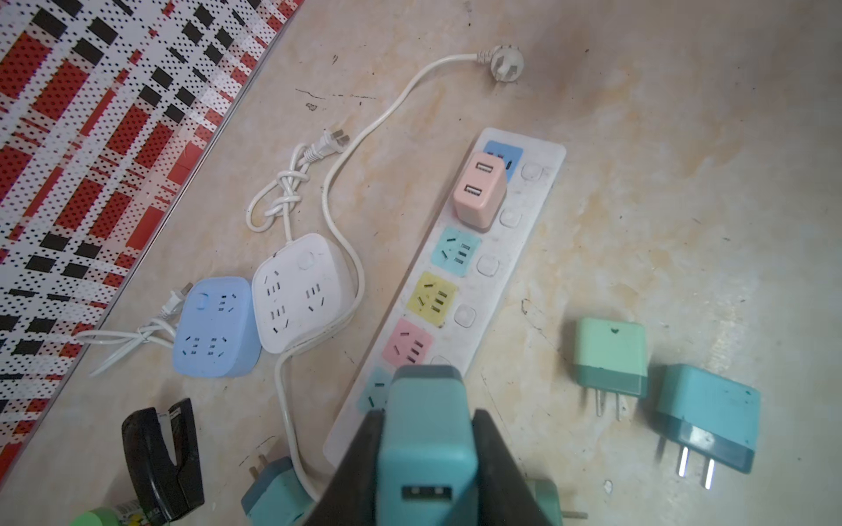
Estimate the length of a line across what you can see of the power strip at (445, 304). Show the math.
True size ≈ 7.6 cm
Edges: (404, 284), (487, 325)
Apparent size = sqrt((487 - 404)^2 + (325 - 284)^2) = 93 px
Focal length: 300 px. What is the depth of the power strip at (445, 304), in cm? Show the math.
Distance from the camera = focal length * true size / apparent size = 300 * 7.6 / 93 = 24.5 cm
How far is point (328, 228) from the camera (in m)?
0.339
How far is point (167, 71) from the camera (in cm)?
43.7
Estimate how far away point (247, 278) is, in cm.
35.6
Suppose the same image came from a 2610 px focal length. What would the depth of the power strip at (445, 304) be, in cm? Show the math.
Distance from the camera = focal length * true size / apparent size = 2610 * 7.6 / 93 = 213.3 cm
